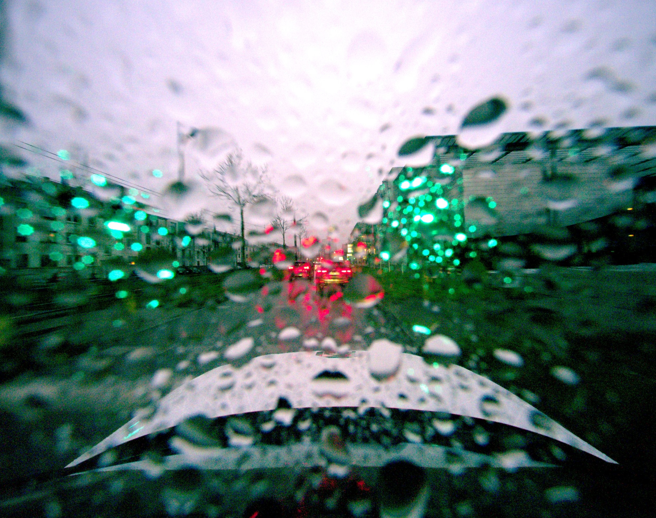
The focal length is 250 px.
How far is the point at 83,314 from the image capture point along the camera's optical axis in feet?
25.6

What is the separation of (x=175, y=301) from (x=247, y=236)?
7222 mm

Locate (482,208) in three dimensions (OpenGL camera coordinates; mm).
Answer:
(21140, 6868, -34639)

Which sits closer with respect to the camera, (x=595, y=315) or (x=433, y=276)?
(x=595, y=315)

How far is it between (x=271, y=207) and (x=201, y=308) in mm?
21534

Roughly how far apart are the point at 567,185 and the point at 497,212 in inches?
413

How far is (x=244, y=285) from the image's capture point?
1444 cm

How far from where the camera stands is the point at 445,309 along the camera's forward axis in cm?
718

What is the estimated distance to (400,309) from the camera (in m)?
7.51

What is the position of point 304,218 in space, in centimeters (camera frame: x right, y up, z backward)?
(-334, 467, -2950)

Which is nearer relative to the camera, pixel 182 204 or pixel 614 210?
pixel 182 204

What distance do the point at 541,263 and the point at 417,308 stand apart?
28.9m

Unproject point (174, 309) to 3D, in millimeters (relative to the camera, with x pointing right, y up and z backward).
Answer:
(-5441, -1755, -8433)

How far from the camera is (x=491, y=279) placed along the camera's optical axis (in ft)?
31.9

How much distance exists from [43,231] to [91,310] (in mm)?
38191

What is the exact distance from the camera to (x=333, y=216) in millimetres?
48761

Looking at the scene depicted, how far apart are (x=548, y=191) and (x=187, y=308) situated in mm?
45134

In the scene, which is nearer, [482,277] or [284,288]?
[482,277]

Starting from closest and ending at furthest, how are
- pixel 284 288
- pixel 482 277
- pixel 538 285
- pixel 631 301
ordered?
pixel 631 301 → pixel 482 277 → pixel 538 285 → pixel 284 288

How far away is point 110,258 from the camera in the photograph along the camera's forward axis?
135 ft

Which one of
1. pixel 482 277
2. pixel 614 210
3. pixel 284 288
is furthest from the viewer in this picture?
pixel 614 210

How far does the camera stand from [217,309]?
810 centimetres

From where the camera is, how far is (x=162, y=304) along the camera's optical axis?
8.86 m
